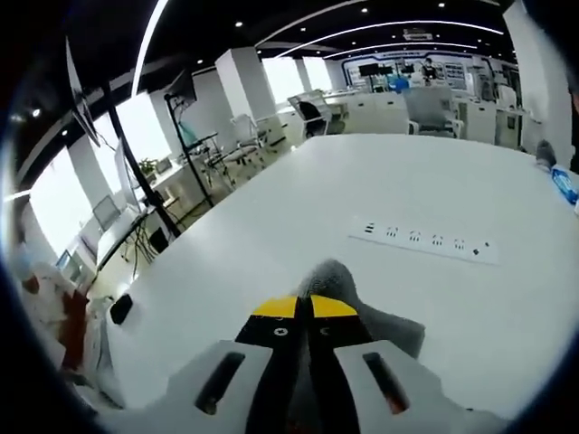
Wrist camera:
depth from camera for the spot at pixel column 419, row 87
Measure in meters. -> 1.44
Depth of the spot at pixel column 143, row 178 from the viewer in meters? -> 0.55
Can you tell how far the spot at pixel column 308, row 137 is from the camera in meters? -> 2.13
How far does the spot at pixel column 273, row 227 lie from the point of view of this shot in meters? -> 0.41
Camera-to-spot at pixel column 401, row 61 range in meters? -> 3.55
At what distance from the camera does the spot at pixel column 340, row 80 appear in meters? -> 5.69
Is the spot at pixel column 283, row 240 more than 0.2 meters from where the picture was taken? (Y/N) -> Y
